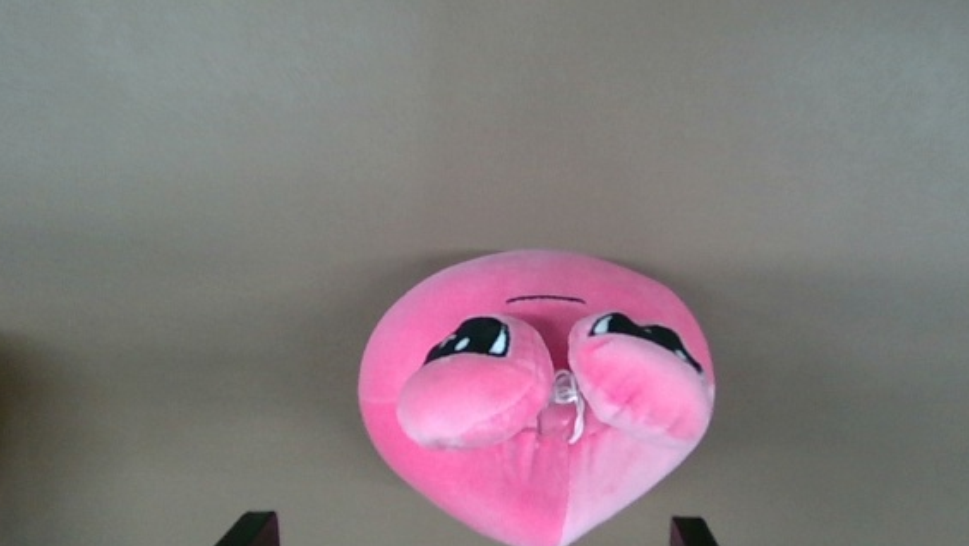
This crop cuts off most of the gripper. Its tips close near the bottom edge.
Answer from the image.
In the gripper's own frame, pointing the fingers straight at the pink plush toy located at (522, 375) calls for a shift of 1.0 cm to the right and 2.5 cm up.
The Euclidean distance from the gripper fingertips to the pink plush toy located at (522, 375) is 6.6 cm.
